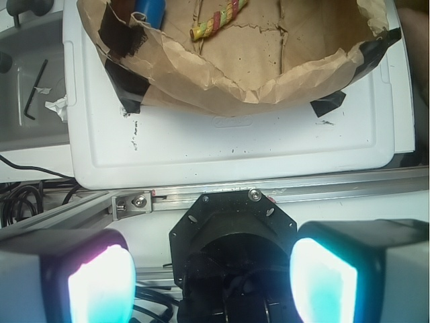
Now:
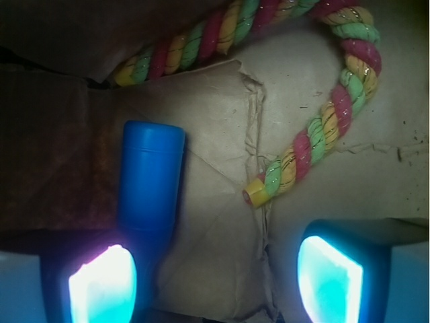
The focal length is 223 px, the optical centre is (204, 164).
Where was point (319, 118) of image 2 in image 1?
[226, 12]
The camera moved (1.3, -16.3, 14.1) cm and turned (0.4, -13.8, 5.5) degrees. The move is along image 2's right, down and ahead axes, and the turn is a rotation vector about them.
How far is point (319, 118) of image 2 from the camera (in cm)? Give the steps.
In image 1: (226, 12)
Lens distortion: too large to triangulate
Depth by eye ≈ 10.7 cm
